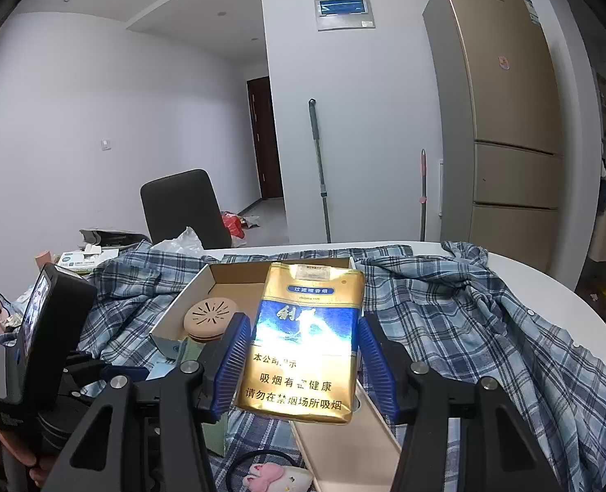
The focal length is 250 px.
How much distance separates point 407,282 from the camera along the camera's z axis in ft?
1.10

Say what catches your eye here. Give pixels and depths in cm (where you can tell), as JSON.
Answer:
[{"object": "dark chair", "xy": [184, 205], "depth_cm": 104.9}, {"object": "white round table", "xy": [552, 299]}, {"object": "gold fridge", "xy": [503, 104]}]

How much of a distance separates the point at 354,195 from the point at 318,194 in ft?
0.67

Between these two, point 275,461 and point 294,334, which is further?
point 275,461

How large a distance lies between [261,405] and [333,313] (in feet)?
0.19

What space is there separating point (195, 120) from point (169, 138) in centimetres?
53.7

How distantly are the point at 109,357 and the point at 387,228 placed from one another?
4.687 ft

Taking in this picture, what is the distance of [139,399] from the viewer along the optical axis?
2.33 inches

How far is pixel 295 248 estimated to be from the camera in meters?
0.54

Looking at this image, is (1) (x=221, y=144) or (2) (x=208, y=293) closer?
(2) (x=208, y=293)

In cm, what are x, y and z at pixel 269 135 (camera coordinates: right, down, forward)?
(-55.0, -182.2, 386.1)

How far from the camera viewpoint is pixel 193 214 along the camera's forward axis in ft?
3.55

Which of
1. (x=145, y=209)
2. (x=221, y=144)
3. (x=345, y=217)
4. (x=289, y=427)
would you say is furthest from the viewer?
(x=221, y=144)

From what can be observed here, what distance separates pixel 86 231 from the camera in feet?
1.68

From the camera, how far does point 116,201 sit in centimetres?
150.3

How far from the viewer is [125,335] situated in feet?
0.94

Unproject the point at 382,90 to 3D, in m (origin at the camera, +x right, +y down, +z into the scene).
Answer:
(0.430, -0.841, 1.124)

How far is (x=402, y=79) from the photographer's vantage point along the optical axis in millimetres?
1066
